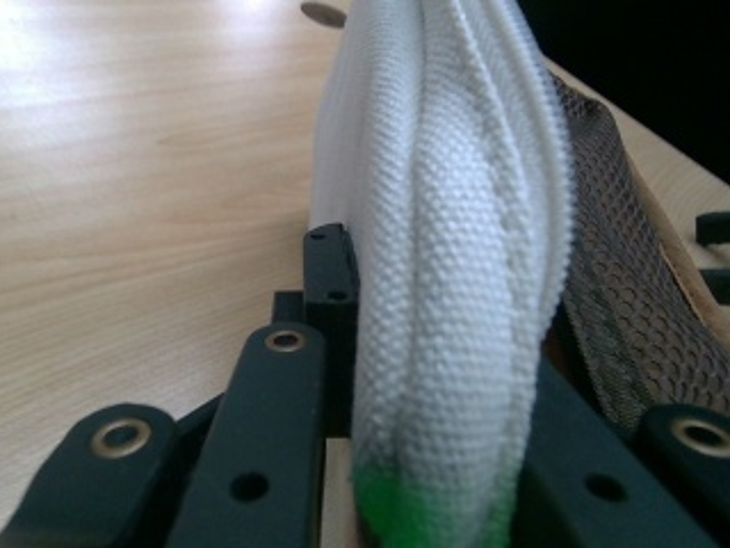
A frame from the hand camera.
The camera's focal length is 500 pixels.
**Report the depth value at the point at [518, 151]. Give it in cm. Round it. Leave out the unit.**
7

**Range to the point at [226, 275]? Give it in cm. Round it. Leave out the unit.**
22

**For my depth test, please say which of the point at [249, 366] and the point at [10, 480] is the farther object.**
point at [10, 480]

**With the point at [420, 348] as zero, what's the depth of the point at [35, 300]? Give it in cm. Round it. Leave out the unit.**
12

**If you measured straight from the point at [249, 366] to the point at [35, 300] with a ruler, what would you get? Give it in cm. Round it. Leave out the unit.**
15

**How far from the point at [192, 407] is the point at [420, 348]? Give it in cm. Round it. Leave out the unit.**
14

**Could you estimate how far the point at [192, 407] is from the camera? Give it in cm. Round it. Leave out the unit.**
18

